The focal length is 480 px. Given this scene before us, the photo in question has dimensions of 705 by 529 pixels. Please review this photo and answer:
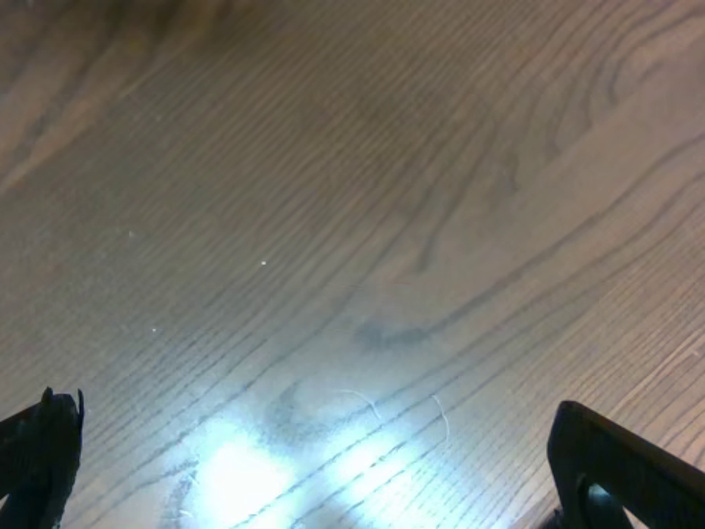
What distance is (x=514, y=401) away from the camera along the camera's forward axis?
32.3 centimetres

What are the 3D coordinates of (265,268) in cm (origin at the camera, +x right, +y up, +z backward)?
(-5.0, -0.2, -26.7)

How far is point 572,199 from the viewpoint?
31.4 cm

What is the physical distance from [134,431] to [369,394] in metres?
0.138

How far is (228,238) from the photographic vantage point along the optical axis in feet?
0.851

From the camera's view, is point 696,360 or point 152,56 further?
point 696,360

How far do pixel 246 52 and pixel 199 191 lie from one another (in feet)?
0.258

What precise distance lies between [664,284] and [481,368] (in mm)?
144

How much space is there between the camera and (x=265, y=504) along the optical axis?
28.6 cm

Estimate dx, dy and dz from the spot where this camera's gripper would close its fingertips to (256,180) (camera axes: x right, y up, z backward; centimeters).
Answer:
(-4.5, 8.1, -16.5)

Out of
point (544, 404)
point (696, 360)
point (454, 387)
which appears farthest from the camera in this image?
point (696, 360)

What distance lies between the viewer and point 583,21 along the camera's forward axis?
30.0 cm

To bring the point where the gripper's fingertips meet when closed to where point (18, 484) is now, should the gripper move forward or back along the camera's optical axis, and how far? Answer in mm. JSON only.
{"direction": "back", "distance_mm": 22}

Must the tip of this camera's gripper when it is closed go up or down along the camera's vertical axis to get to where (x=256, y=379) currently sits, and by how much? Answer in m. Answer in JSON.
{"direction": "down", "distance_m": 0.033}

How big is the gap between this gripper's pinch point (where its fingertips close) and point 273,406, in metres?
0.195

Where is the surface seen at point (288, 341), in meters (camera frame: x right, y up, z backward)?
(-0.038, -0.045, -0.276)

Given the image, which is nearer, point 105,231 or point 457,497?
point 105,231

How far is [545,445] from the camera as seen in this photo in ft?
1.098

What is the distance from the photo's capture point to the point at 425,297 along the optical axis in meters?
0.296

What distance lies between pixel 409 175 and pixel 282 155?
0.075 metres

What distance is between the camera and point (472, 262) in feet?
0.988

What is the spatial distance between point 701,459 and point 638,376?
9.2cm

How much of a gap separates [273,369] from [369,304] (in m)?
0.068

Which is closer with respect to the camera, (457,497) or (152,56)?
(152,56)

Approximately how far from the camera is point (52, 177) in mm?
231

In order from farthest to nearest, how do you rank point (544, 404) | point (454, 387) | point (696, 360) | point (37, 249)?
point (696, 360) > point (544, 404) > point (454, 387) > point (37, 249)

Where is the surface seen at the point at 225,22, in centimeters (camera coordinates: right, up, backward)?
(-6.7, 12.7, -24.5)
